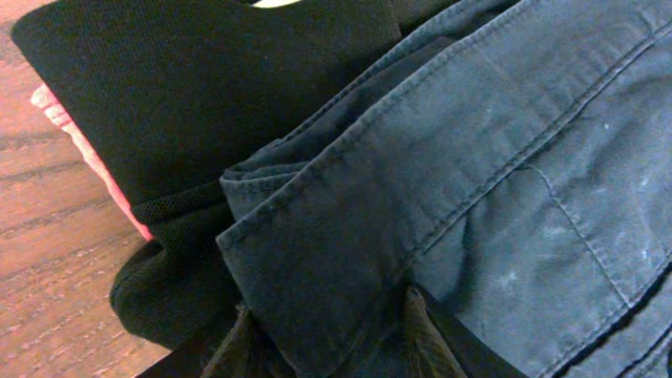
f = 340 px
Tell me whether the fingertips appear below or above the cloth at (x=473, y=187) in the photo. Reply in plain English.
In the photo, the fingertips are below the cloth at (x=473, y=187).

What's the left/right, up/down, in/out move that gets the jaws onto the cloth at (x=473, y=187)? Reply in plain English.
The move is 4.1 cm to the right, 3.0 cm up and 1.9 cm forward.

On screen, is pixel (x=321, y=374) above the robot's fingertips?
No.

